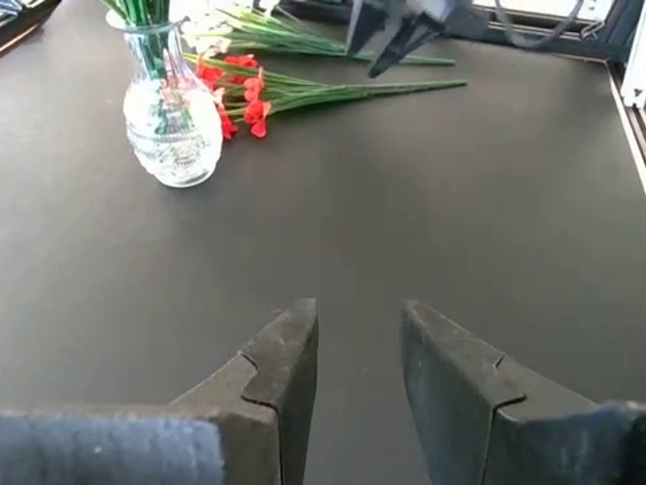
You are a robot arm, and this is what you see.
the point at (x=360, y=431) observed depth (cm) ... 24.7
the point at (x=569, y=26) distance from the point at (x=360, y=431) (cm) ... 59.3
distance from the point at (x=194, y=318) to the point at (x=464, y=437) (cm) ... 24.7
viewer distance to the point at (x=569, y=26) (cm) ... 57.1
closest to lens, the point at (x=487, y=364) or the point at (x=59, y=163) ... point at (x=487, y=364)
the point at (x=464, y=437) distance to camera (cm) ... 6.9
